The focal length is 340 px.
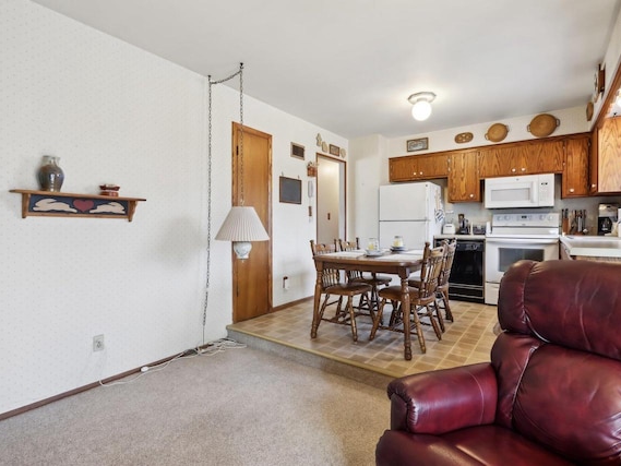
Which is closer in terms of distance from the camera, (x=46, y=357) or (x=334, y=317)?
(x=46, y=357)

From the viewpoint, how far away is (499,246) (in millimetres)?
4291

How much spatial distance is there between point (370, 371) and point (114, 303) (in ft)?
6.69

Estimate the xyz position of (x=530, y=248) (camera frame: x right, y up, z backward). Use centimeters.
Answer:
(273, -19, -409)

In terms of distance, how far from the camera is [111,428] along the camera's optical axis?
2027 mm

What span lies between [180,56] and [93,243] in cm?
174

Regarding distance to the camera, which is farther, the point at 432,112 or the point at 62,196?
the point at 432,112

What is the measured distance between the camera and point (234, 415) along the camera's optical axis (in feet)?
7.02

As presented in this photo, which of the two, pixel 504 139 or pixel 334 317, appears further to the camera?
pixel 504 139

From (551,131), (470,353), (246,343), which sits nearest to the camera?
(470,353)

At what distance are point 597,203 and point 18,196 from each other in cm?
589

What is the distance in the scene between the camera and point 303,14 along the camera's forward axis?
238 centimetres

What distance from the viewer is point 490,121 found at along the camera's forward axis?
4.68 m

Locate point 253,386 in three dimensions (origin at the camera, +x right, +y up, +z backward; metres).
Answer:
(-0.41, -1.13, -2.50)

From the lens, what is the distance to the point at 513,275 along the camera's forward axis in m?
1.45

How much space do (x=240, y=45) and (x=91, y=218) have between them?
180 centimetres

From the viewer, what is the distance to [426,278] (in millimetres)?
2821

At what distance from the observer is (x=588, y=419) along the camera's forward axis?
1099 millimetres

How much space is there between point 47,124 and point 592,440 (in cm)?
331

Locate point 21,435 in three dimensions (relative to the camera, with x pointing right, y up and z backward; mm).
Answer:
(-1648, -1160, -1983)

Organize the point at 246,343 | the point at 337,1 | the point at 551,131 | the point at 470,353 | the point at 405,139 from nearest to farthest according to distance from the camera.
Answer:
the point at 337,1, the point at 470,353, the point at 246,343, the point at 551,131, the point at 405,139

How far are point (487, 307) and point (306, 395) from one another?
2974 millimetres

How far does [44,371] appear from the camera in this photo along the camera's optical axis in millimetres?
2336
